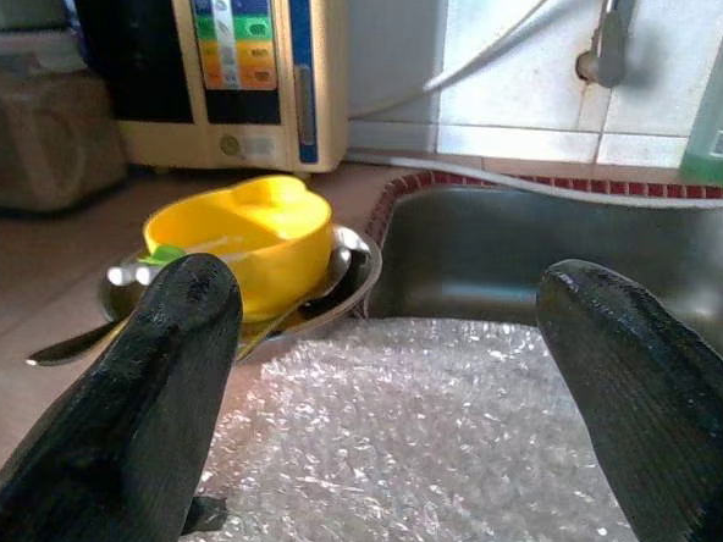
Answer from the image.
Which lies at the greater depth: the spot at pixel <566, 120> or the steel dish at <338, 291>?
spot at pixel <566, 120>
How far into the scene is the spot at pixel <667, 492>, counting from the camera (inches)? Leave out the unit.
2.6
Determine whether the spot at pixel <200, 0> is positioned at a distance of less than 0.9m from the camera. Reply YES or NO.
YES
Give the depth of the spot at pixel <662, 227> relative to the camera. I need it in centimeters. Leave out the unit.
50.8
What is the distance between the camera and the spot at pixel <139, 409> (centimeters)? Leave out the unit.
6.1
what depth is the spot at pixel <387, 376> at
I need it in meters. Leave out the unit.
0.224
